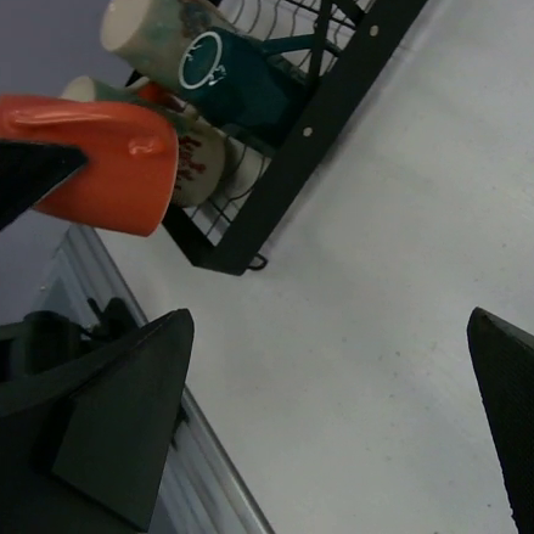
[request] Which direction, right or left, gets the mug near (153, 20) over to the dish rack near (256, 194)?
[reply] right
[request] The orange cup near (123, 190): move left or right to align with the gripper?
[reply] right
[request] Using the dish rack near (256, 194) as the origin, is the mug up or down along the image's vertical axis?
[reply] up
[request] Looking from the orange cup in the image, is the mug up or down?
[reply] up
